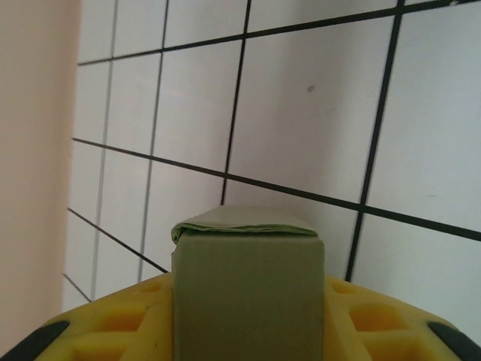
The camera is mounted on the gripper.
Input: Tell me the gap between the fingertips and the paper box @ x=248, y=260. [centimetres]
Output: 2.8 cm
